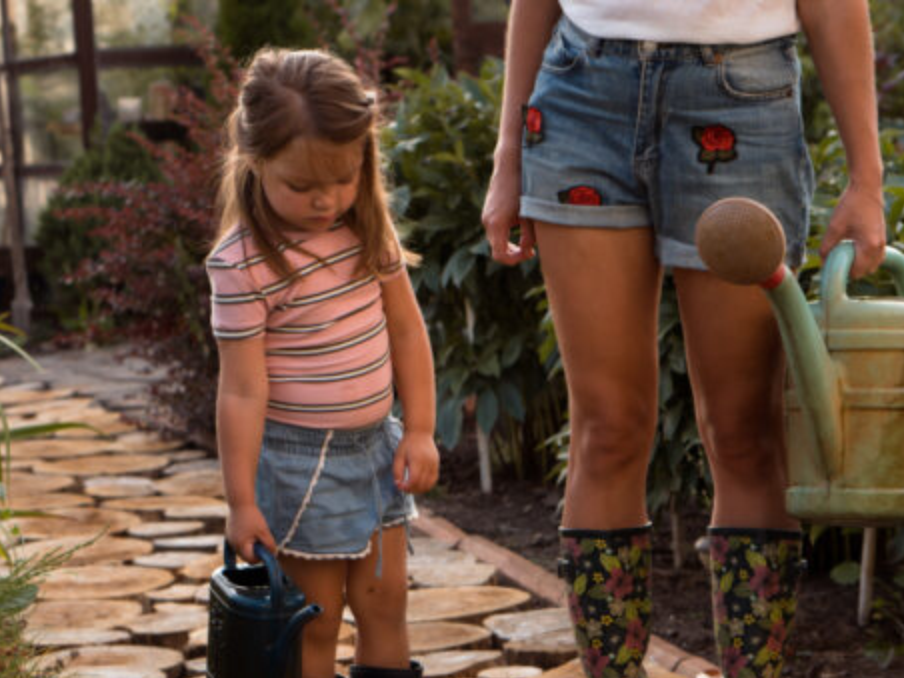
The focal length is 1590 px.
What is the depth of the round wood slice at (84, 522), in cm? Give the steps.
Opposite edges: (14, 526), (139, 518)
Real size ≈ 34.2 cm
Size in pixels = √((139 - 14)² + (526 - 518)²) = 125 px
Distance = focal length × real size / size in pixels = 1590 × 34.2 / 125 = 435.0 cm
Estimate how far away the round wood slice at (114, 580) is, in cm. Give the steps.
Opposite edges: (40, 582), (172, 582)
Real size ≈ 30.5 cm
Size in pixels = 172 - 40 = 132 px
Distance = focal length × real size / size in pixels = 1590 × 30.5 / 132 = 367.4 cm
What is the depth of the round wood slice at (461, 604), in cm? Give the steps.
Opposite edges: (407, 606), (530, 599)
Real size ≈ 26.8 cm
Size in pixels = √((530 - 407)² + (606 - 599)²) = 123 px
Distance = focal length × real size / size in pixels = 1590 × 26.8 / 123 = 346.4 cm
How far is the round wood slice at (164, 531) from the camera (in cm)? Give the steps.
Opposite edges: (126, 531), (203, 528)
Real size ≈ 20.7 cm
Size in pixels = √((203 - 126)² + (531 - 528)²) = 77 px
Distance = focal length × real size / size in pixels = 1590 × 20.7 / 77 = 427.4 cm
